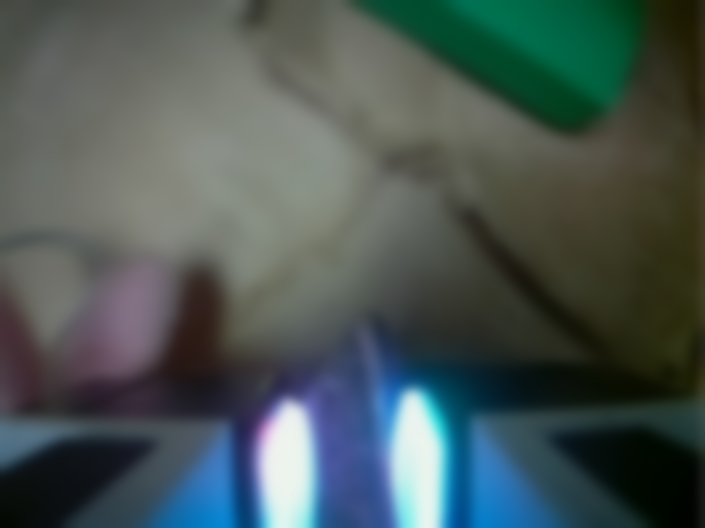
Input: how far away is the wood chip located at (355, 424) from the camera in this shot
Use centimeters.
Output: 7.7 cm
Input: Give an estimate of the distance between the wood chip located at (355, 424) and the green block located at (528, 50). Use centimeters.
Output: 8.0 cm
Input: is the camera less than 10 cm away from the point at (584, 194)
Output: yep
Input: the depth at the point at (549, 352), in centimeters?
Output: 8.1 cm
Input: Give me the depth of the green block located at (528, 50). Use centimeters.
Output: 6.3 cm
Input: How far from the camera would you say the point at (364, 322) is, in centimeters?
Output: 7.9 cm
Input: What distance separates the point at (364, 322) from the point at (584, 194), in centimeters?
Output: 5.7 cm
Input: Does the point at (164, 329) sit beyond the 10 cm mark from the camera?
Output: nope
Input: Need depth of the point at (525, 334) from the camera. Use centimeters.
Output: 8.0 cm
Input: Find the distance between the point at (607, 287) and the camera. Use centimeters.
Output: 7.8 cm
